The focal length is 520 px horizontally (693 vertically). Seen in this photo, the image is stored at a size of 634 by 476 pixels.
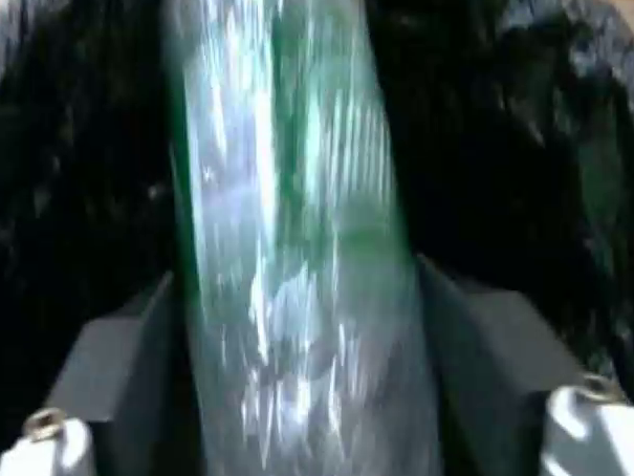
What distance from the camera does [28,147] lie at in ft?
0.537

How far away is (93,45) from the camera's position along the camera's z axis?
6.58 inches

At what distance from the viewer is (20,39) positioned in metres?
0.155

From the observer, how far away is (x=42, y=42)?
0.520 feet

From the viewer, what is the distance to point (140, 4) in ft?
0.551

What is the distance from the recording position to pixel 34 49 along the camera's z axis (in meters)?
0.158

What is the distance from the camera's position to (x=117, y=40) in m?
0.169

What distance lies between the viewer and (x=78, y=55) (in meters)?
0.166

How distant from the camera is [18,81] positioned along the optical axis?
0.515 ft
